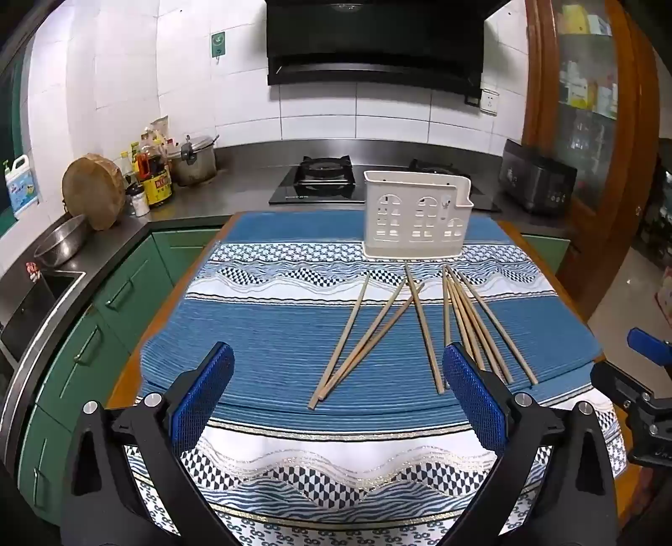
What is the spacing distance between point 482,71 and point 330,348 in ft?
3.933

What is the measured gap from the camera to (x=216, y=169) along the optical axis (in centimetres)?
108.9

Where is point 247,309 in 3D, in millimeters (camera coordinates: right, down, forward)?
(-134, 55, 361)

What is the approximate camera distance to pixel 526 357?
274 mm

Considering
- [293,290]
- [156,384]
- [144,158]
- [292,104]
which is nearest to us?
[156,384]

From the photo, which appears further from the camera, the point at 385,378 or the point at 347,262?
the point at 347,262

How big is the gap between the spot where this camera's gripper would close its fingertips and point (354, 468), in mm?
168

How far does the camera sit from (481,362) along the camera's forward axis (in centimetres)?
27.1

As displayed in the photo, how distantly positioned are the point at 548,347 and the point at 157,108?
5.377ft

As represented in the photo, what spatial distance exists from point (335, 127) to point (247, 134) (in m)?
0.406

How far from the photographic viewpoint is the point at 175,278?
0.847m

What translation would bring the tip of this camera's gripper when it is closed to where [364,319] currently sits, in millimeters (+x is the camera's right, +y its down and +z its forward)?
(36, 30, 217)

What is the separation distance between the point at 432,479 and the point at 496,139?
1.340 meters

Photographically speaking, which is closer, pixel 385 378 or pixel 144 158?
pixel 385 378

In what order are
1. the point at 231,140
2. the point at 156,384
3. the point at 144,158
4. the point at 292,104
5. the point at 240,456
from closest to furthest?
the point at 240,456
the point at 156,384
the point at 144,158
the point at 292,104
the point at 231,140

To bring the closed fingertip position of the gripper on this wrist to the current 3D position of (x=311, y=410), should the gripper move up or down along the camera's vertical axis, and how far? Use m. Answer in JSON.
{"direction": "down", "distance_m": 0.111}

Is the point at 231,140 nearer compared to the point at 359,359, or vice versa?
the point at 359,359

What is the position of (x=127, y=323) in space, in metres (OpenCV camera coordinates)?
(-0.664, 0.162, 0.604)

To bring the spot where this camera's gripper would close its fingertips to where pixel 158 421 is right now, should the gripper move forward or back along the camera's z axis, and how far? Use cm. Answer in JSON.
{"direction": "back", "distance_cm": 7.7}

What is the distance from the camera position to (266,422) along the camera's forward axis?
23.4 cm

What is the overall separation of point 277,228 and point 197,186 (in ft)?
2.106

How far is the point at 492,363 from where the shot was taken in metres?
0.268

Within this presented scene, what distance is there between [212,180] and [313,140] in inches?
18.56

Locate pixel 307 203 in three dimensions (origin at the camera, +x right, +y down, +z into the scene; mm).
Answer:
(-89, -194, 723)

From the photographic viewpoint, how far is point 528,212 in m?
0.741

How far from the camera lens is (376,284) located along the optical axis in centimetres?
40.2

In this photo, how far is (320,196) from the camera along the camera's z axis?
29.71 inches
